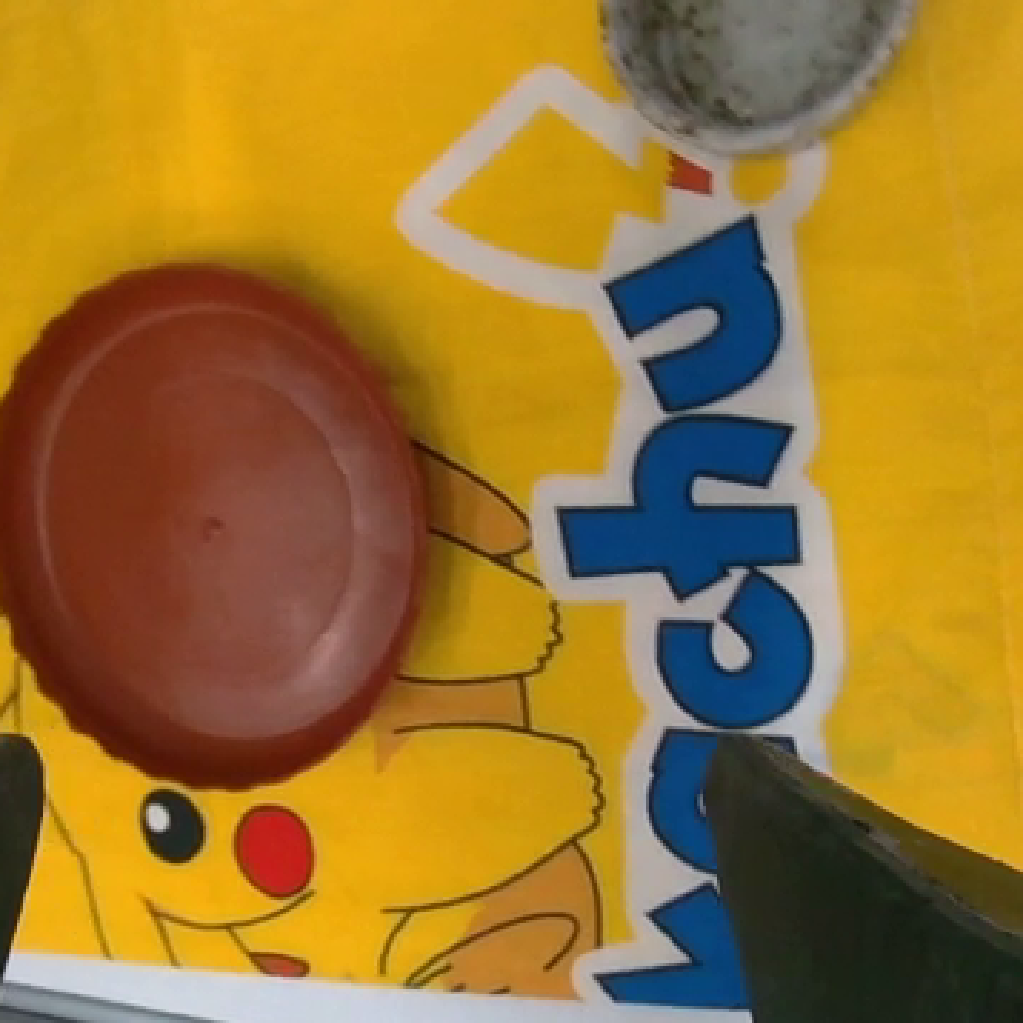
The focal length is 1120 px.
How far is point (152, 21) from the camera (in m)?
0.360
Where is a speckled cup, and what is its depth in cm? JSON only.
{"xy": [755, 18], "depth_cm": 28.6}
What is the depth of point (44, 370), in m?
0.388
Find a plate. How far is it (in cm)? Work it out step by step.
Position in the image: (204, 487)
Edges: (204, 264), (204, 784)
Size in the image = 784 - 264 = 520 px
True size ~ 17.5 cm
Depth = focal length * true size / size in the image = 1120 * 17.5 / 520 = 37.7 cm
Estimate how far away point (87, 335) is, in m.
0.382
